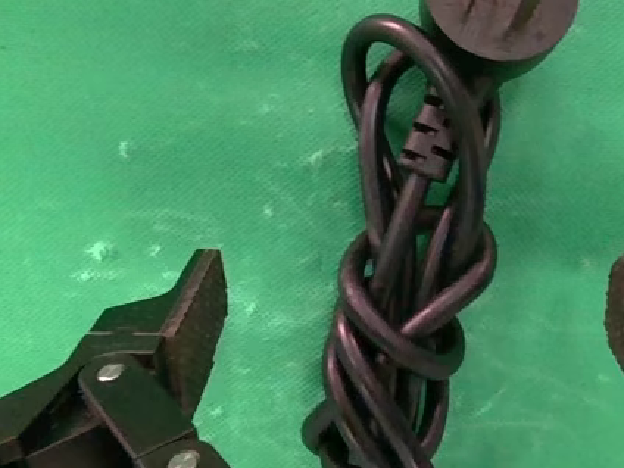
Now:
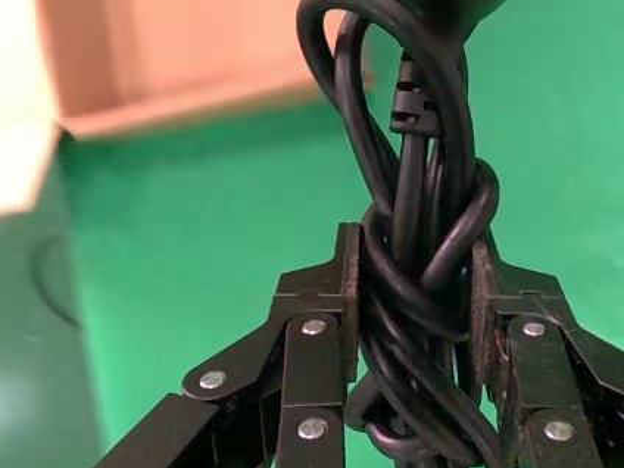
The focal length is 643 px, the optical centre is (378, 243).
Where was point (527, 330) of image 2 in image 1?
on the gripper
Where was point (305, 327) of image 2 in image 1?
on the gripper
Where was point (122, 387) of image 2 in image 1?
out of view
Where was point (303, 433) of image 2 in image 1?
on the gripper
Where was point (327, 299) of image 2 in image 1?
on the gripper
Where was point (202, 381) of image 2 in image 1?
on the gripper
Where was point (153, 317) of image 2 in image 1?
out of view
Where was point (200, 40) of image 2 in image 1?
out of view
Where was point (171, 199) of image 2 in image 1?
out of view
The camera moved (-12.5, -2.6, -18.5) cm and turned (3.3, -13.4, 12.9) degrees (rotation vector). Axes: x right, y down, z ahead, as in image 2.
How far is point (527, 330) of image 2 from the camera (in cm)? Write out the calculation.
In image 1: it moves with the camera, so can't triangulate
Estimated depth ≈ 12.3 cm
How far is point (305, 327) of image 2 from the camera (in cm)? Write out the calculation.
In image 1: it moves with the camera, so can't triangulate
Estimated depth ≈ 12.0 cm
